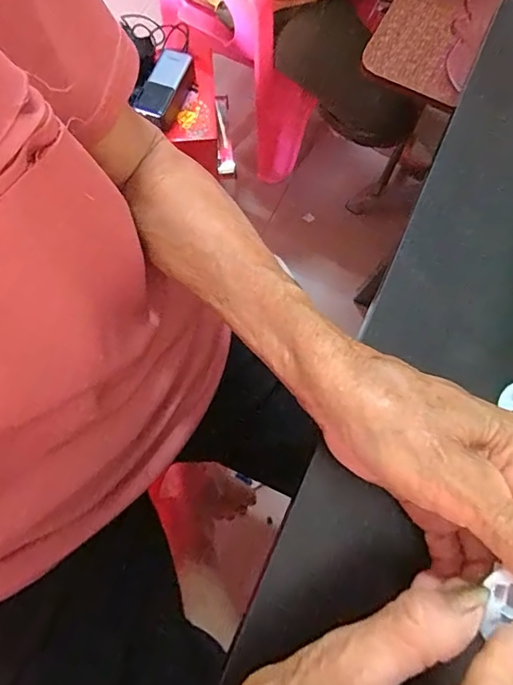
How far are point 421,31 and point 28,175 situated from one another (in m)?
0.607

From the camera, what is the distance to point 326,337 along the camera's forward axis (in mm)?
224

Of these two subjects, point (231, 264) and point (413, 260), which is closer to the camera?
point (231, 264)

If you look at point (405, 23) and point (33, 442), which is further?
point (405, 23)

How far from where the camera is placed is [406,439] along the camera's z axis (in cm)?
19.7

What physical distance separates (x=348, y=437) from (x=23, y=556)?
0.281 metres

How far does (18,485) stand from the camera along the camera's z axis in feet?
0.999

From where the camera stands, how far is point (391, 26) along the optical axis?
1.878 ft

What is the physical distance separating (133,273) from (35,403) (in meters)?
0.089

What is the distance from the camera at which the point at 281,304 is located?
9.55 inches

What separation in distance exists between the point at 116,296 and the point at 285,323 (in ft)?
0.349

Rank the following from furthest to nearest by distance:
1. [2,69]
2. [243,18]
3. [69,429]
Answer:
[243,18] → [69,429] → [2,69]

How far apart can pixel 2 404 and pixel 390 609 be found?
0.617 feet

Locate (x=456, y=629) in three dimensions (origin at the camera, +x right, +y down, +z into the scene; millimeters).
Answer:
(69, 96, 196)

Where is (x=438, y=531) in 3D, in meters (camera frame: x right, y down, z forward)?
(0.080, 0.079, 0.239)

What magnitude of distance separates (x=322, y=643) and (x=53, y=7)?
0.282 m

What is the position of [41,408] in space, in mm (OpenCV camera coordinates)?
(-117, 32, 271)

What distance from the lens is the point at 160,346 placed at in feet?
1.199

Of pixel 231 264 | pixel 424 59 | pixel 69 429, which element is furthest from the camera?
pixel 424 59

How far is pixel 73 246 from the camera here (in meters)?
0.219

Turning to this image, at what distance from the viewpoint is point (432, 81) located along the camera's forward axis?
556mm

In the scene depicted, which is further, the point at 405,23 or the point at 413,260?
the point at 413,260

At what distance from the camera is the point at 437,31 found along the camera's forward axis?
1.864ft
